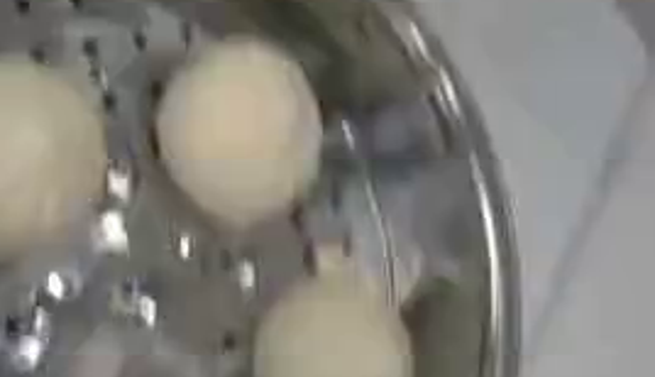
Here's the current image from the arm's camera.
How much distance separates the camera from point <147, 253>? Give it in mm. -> 338
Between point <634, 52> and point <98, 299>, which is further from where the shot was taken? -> point <634, 52>
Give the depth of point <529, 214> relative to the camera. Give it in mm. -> 698
